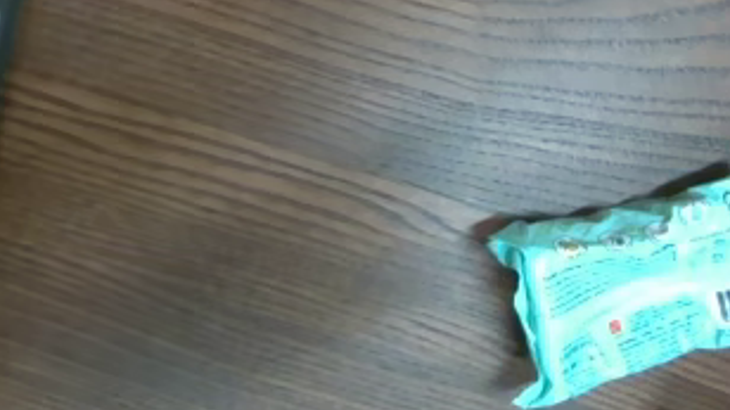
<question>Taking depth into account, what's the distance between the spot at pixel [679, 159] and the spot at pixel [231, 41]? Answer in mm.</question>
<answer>199</answer>
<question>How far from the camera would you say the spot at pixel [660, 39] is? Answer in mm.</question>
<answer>331</answer>
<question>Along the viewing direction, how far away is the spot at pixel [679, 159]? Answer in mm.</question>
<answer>336</answer>
